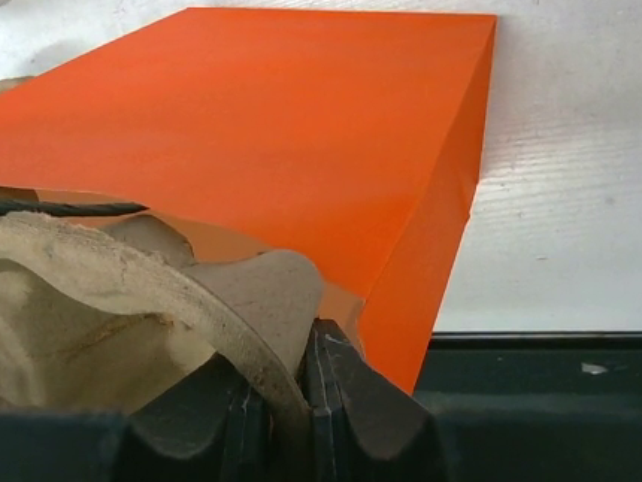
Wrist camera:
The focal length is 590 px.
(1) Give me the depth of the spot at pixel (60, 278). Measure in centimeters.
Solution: around 11.5 centimeters
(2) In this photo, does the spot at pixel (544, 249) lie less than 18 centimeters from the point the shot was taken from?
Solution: no
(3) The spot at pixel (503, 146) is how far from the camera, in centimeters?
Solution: around 38.3 centimeters
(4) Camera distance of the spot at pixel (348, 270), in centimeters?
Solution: around 15.9 centimeters
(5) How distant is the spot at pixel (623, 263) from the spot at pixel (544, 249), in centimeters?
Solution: around 4.8 centimeters
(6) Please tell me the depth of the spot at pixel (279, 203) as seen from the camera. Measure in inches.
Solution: around 7.2 inches
